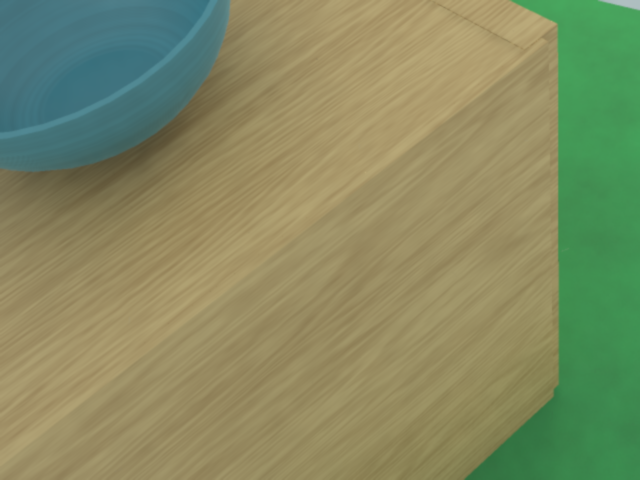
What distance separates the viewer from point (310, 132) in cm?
30.2

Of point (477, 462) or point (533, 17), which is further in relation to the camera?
point (477, 462)

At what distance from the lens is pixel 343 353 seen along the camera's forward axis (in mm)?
335

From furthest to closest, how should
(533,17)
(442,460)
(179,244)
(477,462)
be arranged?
(477,462), (442,460), (533,17), (179,244)

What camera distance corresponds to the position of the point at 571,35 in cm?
73.2

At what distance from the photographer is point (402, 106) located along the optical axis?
299mm

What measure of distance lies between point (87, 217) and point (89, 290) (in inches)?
1.37

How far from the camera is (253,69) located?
0.332 meters

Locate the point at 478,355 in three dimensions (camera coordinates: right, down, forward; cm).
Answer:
(8.3, 6.0, 42.1)

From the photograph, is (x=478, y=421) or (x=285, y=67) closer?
(x=285, y=67)

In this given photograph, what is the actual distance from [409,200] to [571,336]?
29.9 centimetres

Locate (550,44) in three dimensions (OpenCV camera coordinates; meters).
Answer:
(0.088, -0.075, 0.310)

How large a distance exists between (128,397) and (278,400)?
76mm

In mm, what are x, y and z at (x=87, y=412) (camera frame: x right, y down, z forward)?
(-74, 55, 257)

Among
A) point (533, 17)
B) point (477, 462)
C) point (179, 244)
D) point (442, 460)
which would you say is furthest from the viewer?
point (477, 462)

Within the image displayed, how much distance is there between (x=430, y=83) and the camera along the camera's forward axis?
0.303m

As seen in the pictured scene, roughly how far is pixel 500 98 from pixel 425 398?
17.1 cm

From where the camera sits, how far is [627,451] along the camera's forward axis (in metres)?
0.500

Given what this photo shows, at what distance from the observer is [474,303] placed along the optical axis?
0.385 meters

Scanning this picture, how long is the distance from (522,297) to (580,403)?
14.9 centimetres

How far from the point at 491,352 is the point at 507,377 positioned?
4.2 cm

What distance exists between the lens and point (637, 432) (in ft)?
1.658

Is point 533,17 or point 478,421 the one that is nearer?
point 533,17
